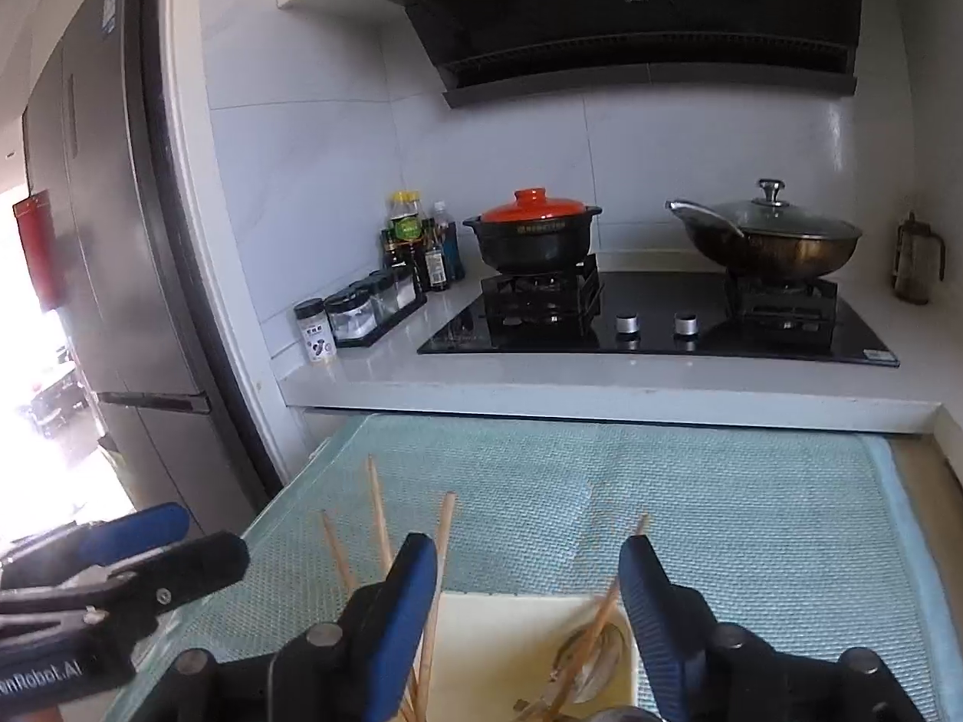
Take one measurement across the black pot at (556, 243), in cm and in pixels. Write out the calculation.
Actual span ≈ 19.8 cm
Edges: (480, 248), (590, 237)
Apparent span = √((590 - 480)² + (248 - 237)²) = 111 px
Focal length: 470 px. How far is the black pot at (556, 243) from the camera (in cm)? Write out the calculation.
Distance = focal length × actual span / apparent span = 470 × 19.8 / 111 = 83.8 cm
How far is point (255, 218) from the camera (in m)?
0.665
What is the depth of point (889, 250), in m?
0.805
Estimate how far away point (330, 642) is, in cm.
7.6
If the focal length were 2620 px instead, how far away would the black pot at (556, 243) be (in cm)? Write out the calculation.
Distance = focal length × actual span / apparent span = 2620 × 19.8 / 111 = 467.4 cm
